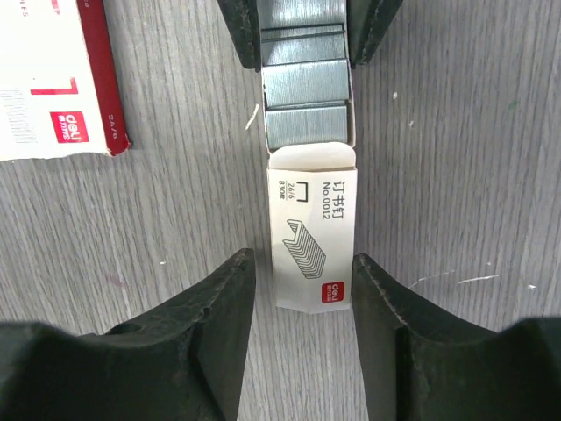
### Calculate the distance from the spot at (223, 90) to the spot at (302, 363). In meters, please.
0.123 meters

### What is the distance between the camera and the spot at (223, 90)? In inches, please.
5.3 inches

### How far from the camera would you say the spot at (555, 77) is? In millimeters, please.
125 millimeters

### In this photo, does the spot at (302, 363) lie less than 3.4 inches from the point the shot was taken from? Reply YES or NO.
NO

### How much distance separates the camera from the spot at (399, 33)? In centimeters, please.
12.4 centimeters

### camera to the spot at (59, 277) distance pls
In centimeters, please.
16.4 centimeters

